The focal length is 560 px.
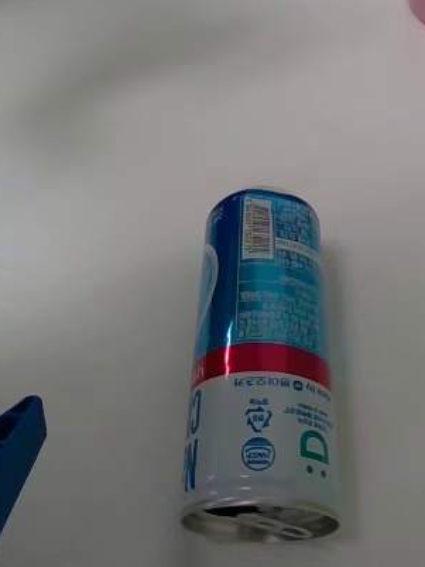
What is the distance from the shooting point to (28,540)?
21.6cm

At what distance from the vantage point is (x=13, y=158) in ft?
1.159

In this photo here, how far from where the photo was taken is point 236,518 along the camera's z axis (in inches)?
7.08

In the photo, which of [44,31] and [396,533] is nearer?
[396,533]

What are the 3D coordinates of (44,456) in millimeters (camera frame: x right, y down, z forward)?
(-68, 70, 234)

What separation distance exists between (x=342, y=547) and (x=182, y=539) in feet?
0.188

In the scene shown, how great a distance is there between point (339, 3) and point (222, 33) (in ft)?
0.317

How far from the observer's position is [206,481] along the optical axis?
174mm

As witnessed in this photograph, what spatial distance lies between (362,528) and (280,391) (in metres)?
0.063

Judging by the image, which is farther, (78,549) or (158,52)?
(158,52)

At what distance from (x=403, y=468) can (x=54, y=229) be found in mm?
214

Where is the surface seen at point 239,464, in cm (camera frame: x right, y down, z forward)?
(0.8, 5.5, 17.2)

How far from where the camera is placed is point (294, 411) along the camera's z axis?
0.181 m

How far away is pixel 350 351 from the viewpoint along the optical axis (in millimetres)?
242

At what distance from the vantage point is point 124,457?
22.9cm

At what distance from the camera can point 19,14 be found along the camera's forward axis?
470mm

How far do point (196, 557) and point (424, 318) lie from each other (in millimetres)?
137

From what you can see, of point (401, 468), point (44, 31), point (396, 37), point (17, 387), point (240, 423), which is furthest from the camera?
point (44, 31)

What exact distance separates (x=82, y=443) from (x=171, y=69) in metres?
0.269

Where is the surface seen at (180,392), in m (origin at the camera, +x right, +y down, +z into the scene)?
(-0.014, 0.047, 0.243)

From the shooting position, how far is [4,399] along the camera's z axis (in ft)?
0.830

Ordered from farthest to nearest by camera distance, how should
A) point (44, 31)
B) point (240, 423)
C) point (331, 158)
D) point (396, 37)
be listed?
point (44, 31), point (396, 37), point (331, 158), point (240, 423)

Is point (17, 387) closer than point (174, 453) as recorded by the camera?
No
